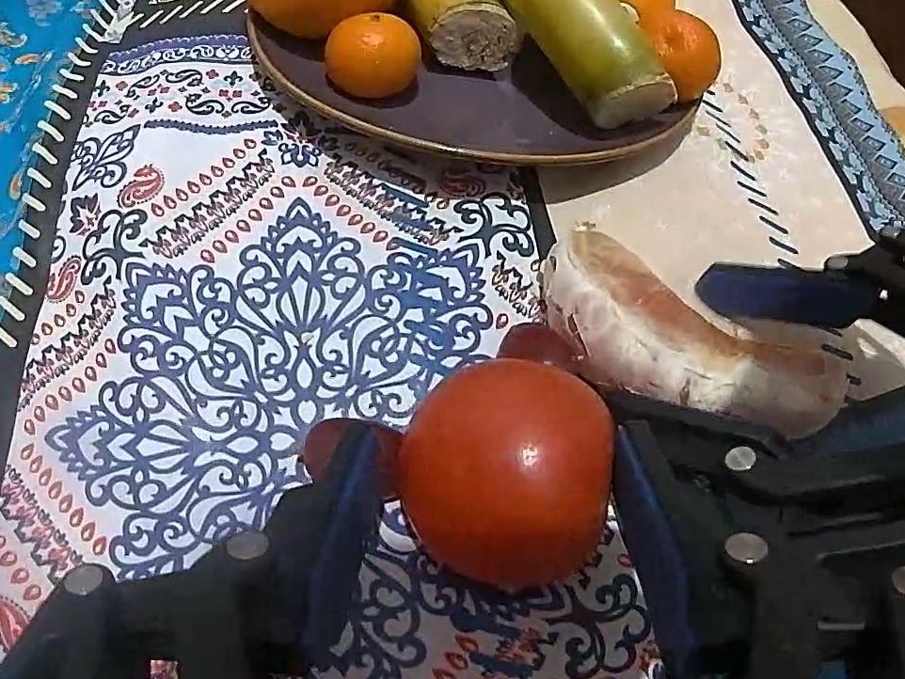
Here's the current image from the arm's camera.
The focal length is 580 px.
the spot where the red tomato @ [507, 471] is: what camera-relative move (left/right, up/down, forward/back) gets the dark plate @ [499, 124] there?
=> 0.2 centimeters right, then 9.3 centimeters down, then 10.1 centimeters back
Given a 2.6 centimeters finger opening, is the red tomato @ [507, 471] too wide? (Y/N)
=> Y
